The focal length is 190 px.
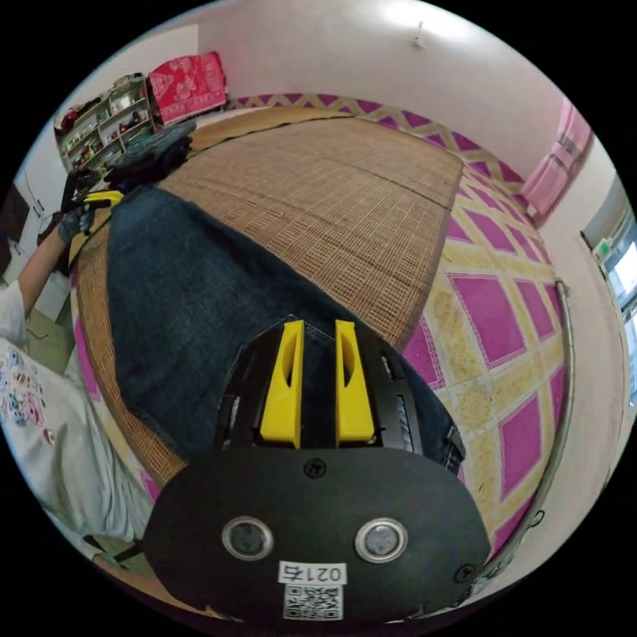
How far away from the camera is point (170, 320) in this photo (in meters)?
0.215

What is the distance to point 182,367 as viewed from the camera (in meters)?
0.192

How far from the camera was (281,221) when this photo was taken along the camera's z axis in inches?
12.10

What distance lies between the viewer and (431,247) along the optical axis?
0.309 m

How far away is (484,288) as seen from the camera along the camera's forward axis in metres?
0.296

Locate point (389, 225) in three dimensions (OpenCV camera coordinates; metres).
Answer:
(0.135, -0.189, 0.324)

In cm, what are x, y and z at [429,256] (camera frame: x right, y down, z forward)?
(20.1, -12.1, 29.7)

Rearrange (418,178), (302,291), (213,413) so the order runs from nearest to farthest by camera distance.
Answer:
1. (213,413)
2. (302,291)
3. (418,178)

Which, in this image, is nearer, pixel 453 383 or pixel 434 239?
pixel 453 383

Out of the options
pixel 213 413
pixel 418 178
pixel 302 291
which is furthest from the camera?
pixel 418 178

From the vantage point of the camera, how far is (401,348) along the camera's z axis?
0.230 metres

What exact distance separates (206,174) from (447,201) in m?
0.735

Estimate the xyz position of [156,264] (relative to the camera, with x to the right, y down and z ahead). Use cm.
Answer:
(-29.6, -10.5, 24.9)

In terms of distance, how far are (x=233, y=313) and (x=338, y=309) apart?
134 mm

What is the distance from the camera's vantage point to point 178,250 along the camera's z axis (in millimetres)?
262

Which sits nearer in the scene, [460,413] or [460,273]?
[460,413]

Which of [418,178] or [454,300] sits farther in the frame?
[418,178]

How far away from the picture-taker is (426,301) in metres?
0.267

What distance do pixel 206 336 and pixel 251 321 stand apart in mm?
64

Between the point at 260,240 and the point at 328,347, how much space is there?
0.699ft

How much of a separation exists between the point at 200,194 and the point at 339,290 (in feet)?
1.430

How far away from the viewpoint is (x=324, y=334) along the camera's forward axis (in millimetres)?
215

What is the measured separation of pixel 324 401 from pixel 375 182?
1.716 feet
